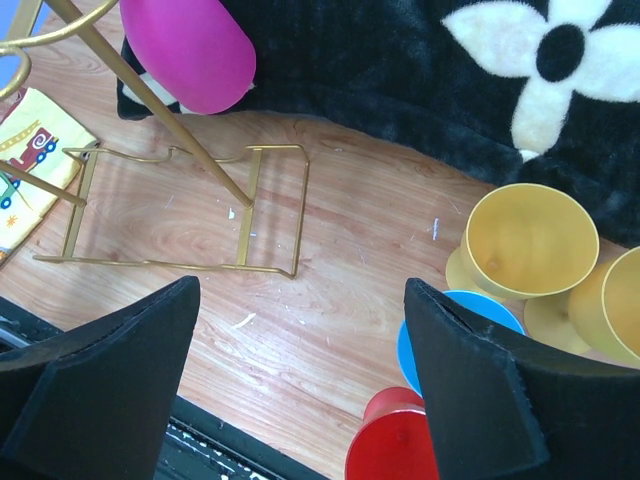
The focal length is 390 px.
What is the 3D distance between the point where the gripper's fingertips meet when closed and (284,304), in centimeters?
31.9

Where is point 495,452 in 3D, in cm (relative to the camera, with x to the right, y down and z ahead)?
(3.5, 4.2, 7.6)

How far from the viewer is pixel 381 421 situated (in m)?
0.28

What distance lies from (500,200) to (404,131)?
108 millimetres

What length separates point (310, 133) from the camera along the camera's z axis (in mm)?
510

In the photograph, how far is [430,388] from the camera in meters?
0.12

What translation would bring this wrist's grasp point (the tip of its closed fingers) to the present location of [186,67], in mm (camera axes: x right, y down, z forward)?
(-88, -142, 129)

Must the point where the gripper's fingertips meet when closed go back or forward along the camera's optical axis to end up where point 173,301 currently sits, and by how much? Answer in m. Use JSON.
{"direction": "back", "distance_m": 0.026}

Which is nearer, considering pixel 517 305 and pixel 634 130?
pixel 634 130

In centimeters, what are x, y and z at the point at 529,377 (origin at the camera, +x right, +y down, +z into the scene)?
(3.5, 2.3, 6.4)

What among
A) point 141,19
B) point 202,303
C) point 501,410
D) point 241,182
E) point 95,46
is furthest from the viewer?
point 241,182

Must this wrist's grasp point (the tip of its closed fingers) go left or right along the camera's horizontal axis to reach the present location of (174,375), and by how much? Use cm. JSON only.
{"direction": "left", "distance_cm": 3.9}

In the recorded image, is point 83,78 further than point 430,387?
Yes

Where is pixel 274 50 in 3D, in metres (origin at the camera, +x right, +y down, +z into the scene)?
(-0.039, -0.172, 0.356)

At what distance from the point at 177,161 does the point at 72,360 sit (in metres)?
0.51

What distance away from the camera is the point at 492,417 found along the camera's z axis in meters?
0.08

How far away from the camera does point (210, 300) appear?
0.48 metres

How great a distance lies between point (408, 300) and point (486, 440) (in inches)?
2.67

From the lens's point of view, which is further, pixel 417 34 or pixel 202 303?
pixel 202 303

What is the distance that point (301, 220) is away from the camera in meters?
0.48

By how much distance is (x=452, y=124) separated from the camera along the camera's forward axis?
33.9cm

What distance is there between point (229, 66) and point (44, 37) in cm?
15.1

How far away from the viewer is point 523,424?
6.5cm

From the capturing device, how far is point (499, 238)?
1.171 feet

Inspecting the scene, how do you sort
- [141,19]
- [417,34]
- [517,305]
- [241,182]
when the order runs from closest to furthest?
[141,19] < [417,34] < [517,305] < [241,182]

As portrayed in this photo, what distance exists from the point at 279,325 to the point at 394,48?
1.023 feet
